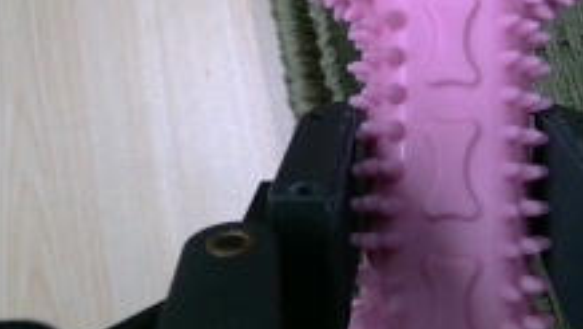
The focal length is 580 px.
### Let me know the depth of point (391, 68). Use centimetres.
7.8

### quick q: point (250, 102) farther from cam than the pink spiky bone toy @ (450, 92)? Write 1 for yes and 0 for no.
1

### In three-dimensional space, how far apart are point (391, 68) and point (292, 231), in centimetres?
2.6

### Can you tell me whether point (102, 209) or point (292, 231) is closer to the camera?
point (292, 231)

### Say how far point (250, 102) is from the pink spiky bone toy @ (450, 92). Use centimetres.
20.5

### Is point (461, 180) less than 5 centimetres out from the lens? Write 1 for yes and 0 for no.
0

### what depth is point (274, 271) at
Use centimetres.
6.4

